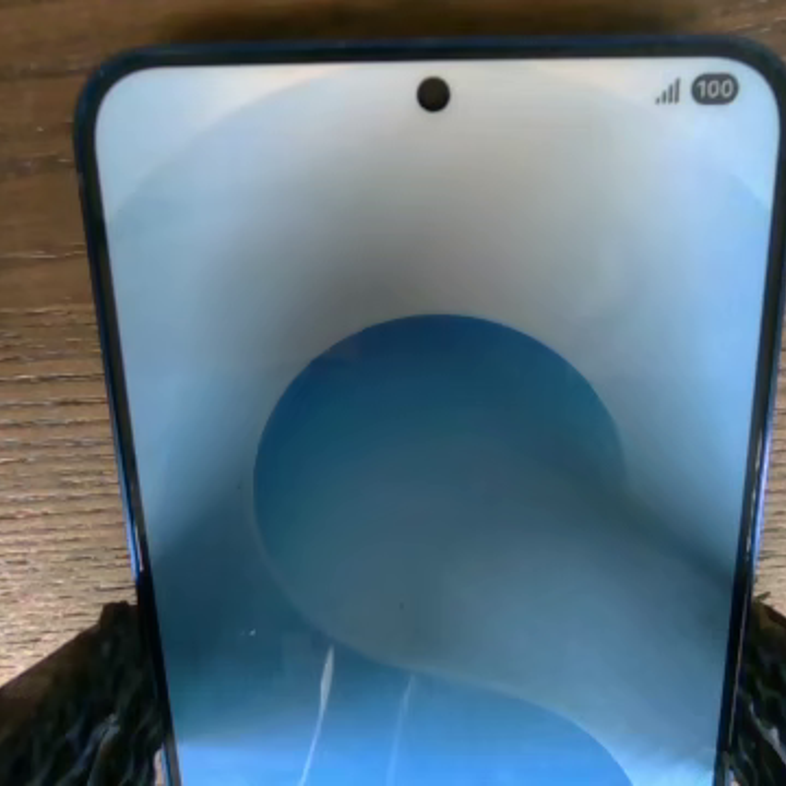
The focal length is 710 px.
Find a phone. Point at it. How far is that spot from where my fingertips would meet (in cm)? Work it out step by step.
Where the fingertips would meet: pixel (444, 645), depth ≈ 9.5 cm
Phone: pixel (437, 239), depth ≈ 7.7 cm
Forward = object depth - fingertip depth = 7.7 - 9.5 = -1.8 cm
Right of the fingertips ≈ -0.1 cm
Down from the fingertips ≈ -5.1 cm
Distance = √(forward² + right² + down²) = √((-1.8)² + (-0.1)² + (-5.1)²) = 5.4 cm
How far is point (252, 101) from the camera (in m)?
0.073
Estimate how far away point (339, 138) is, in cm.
7.4
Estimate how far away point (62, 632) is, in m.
0.098
